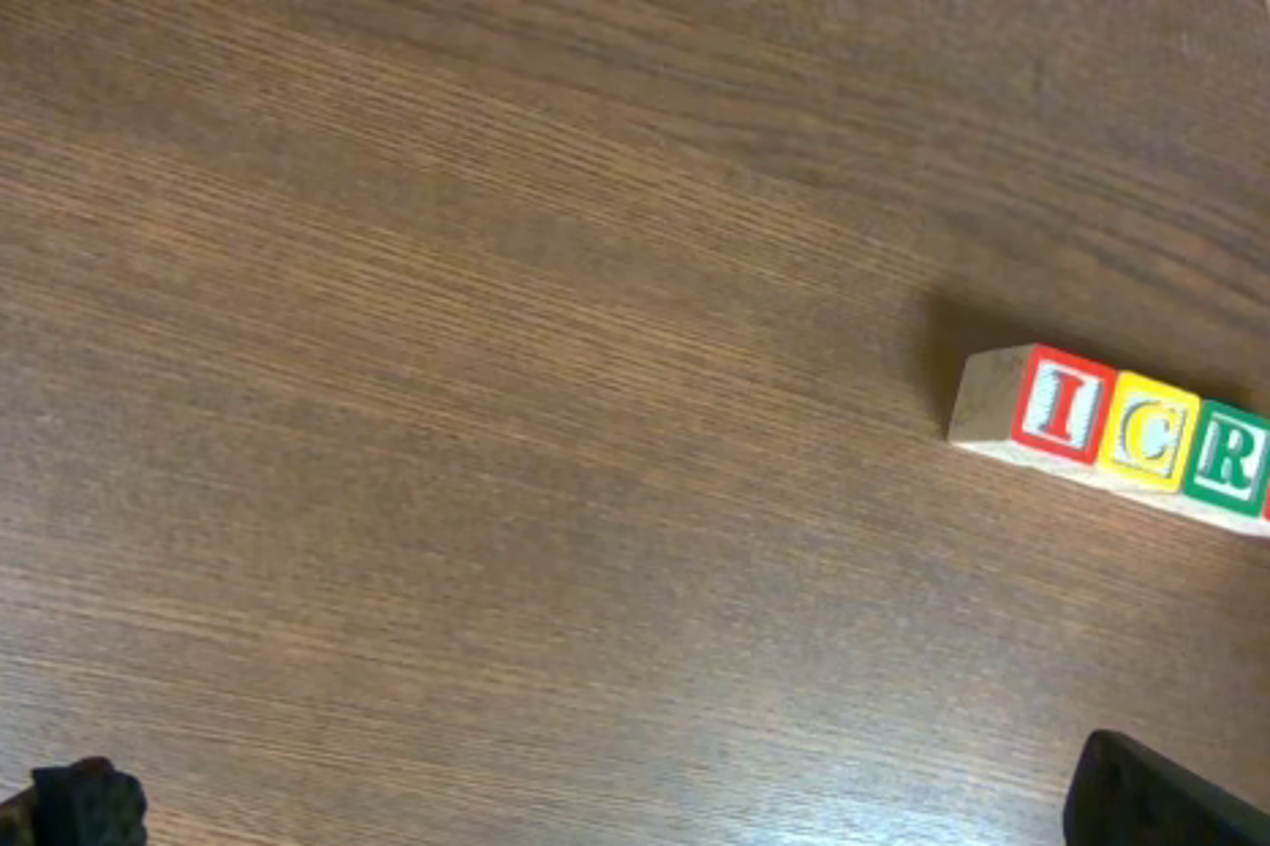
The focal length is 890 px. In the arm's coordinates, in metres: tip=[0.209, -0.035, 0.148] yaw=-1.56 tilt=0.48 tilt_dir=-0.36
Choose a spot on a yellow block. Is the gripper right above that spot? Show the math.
Yellow block: at (1154, 409)
Spot straight below the gripper: (469, 601)
Gap right in the picture ≈ 0.199 m
Gap up in the picture ≈ 0.058 m
Picture right, in the arm's axes = (cos(yaw), sin(yaw)) = (cos(-1.56), sin(-1.56)) = (0.011, -1.000)
Picture up, in the arm's axes = (-sin(yaw), cos(yaw)) = (1.000, 0.011)
Move = gap right · picture right + gap up · picture up = 0.199 · (0.011, -1.000) + 0.058 · (1.000, 0.011) = (0.060, -0.198) m
New position = tip + move = (0.209, -0.035) + (0.060, -0.198) = (0.269, -0.233) m
Distance to move = √(0.060² + (-0.198)²) = 0.207 m
Lined up (within 0.02 m)? 0.207 ≥ 0.02, so no
